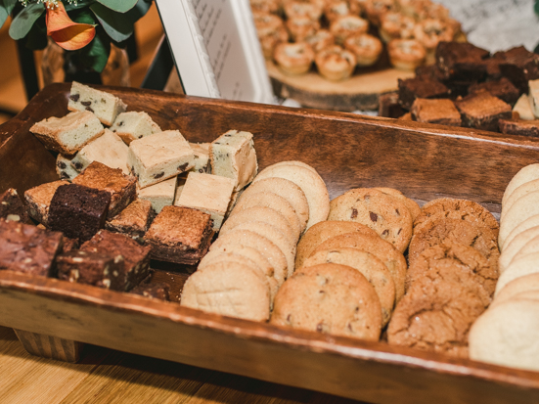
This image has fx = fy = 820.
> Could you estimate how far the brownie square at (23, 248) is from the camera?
~24.7 in
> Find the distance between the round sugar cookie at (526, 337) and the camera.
~21.9 in
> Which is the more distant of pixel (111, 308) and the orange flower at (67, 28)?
The orange flower at (67, 28)
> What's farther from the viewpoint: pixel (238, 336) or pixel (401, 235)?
Pixel (401, 235)
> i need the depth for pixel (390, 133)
~29.8 in
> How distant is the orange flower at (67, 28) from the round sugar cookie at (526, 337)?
~18.8 in
